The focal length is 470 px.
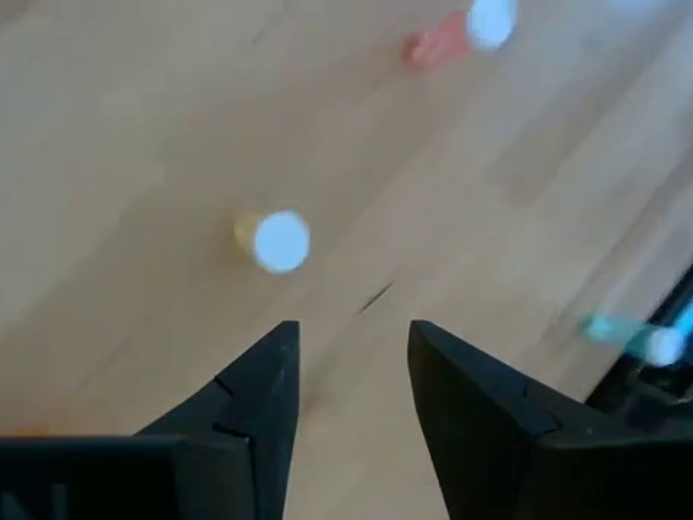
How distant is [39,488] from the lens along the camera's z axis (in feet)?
0.11

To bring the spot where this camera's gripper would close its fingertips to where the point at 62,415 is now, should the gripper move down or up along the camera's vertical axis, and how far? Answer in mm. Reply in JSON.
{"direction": "down", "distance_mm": 64}

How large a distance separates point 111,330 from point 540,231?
31.8cm

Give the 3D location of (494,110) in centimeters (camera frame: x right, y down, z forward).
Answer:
(10.2, -10.4, 33.6)

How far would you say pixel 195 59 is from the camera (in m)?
0.24

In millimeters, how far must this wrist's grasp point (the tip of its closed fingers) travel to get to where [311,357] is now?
203

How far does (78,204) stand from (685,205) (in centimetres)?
50.8

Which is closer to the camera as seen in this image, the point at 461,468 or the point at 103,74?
the point at 461,468

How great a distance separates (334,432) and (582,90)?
1.037ft

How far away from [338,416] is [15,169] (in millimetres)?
245

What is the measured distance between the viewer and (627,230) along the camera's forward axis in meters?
0.43

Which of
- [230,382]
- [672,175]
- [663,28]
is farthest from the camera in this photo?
[672,175]

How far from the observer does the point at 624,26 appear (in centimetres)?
37.7

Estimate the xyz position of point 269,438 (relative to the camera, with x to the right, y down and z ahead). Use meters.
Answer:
(-0.014, 0.032, 0.082)

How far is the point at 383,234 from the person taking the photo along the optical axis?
0.31 m

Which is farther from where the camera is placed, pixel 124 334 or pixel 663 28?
pixel 663 28

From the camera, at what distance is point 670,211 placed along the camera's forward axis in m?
0.45

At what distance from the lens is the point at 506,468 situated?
0.07 metres

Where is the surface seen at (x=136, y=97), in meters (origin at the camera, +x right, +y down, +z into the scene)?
(-0.107, -0.082, 0.229)

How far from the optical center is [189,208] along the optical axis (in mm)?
252

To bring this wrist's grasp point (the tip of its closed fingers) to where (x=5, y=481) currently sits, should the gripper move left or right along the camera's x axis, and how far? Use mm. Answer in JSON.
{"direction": "left", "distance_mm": 27}

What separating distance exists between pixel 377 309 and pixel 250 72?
0.17 m

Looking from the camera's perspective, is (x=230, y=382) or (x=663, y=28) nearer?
(x=230, y=382)

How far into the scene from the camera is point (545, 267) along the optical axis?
0.39 m

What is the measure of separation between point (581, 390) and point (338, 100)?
34.9 centimetres

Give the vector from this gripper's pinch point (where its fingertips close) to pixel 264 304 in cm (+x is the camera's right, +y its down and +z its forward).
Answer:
(-5.1, 0.7, 17.4)

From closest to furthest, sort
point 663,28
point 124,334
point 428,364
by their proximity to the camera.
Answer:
point 428,364 < point 124,334 < point 663,28
